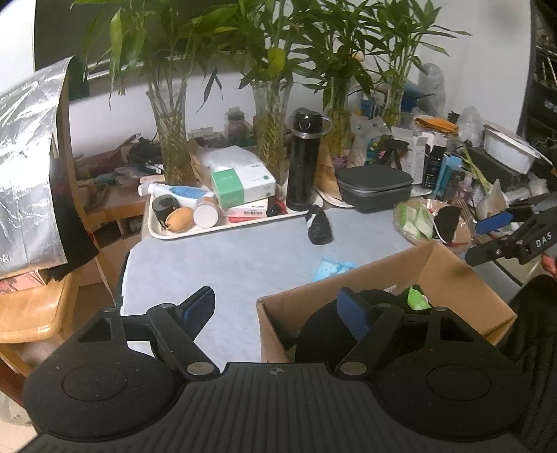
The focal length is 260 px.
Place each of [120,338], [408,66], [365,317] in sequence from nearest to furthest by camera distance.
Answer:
[120,338] < [365,317] < [408,66]

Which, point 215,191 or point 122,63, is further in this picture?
point 215,191

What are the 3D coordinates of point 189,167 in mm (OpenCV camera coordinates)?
(-227, -169, 636)

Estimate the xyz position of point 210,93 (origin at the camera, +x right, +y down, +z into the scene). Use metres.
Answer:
(-0.288, -0.610, 0.997)

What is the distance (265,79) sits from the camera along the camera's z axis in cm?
55.4

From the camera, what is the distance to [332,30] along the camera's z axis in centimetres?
55.0

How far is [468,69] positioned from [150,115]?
1.670 m

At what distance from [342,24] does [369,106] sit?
0.711m

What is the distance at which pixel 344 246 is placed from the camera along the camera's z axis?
21.45 inches

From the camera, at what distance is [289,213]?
63.3cm

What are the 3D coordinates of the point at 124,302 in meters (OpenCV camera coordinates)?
(-0.277, 0.129, 0.402)

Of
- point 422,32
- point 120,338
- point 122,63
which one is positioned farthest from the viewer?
point 422,32

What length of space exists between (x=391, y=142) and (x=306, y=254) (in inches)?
19.37

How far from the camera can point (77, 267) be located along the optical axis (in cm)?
48.6

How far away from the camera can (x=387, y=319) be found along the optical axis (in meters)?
0.087

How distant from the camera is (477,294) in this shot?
251 millimetres

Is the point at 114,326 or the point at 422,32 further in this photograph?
the point at 422,32

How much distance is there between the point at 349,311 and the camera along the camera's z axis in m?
0.120

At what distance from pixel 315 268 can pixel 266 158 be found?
0.343 meters

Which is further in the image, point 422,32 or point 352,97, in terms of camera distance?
point 352,97

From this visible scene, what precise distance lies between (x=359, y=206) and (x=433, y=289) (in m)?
0.336

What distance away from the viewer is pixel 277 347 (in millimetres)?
197

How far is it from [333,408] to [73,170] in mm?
816
